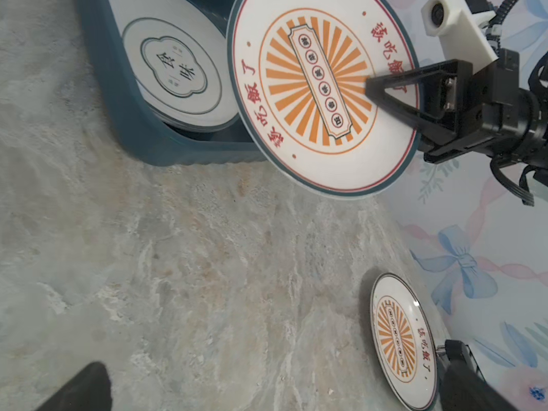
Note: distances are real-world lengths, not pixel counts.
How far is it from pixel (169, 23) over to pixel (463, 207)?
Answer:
around 59.9 centimetres
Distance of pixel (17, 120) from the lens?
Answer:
around 26.2 centimetres
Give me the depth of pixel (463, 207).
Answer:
around 66.8 centimetres
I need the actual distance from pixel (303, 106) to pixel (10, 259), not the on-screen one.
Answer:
around 22.2 centimetres
